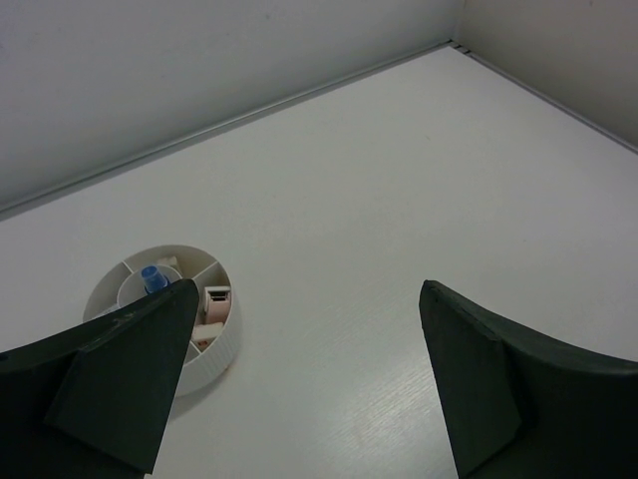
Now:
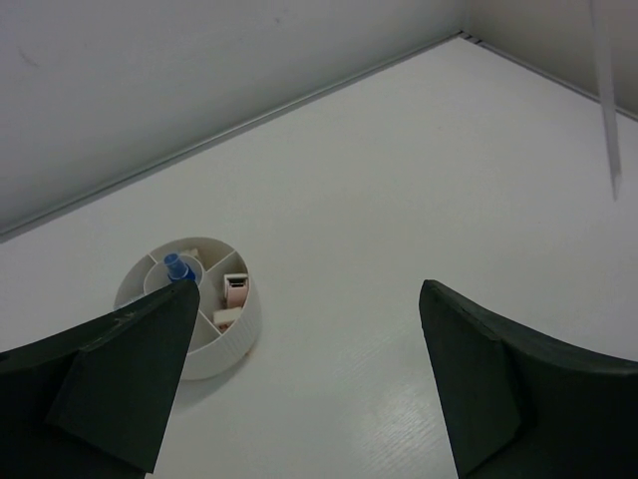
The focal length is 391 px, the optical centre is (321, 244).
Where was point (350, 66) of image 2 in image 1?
[339, 68]
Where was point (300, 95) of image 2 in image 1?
[287, 95]
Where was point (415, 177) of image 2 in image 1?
[403, 187]
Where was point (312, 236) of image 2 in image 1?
[297, 245]
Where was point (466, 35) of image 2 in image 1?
[455, 44]
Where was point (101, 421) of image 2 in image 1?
on the gripper
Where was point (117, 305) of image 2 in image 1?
[87, 318]
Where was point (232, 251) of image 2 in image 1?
[214, 262]
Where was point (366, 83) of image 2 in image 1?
[355, 87]
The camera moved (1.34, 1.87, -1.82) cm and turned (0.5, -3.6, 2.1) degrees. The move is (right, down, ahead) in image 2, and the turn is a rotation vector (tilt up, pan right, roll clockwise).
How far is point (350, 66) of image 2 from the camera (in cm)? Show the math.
In image 1: (339, 68)
Lens distortion: small
Without the rotation = (339, 68) rotated by (-0.5, 3.6, -2.1) degrees = (357, 70)
Parallax in x = 357 - 350 = 7 px, too small to triangulate
Depth by eye: about 84.4 cm
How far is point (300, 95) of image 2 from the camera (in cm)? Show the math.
In image 1: (287, 95)
Lens distortion: small
Without the rotation = (287, 95) rotated by (-0.5, 3.6, -2.1) degrees = (306, 100)
Parallax in x = 306 - 300 = 6 px, too small to triangulate
Depth by eye: about 81.5 cm
